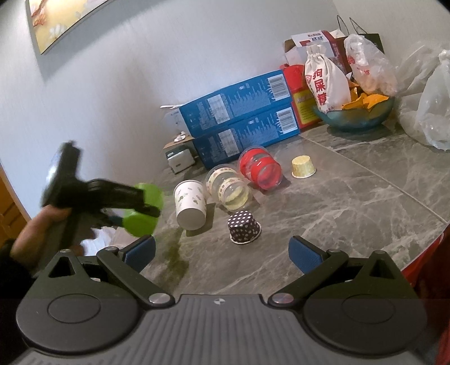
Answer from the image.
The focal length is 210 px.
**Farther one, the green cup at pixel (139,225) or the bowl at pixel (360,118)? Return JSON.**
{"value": "bowl"}

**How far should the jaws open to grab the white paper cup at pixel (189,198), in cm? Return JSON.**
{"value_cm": 5.3}

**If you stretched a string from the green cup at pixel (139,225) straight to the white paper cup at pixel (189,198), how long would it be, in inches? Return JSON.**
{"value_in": 3.9}

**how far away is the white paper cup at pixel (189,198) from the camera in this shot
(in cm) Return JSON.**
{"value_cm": 36.1}

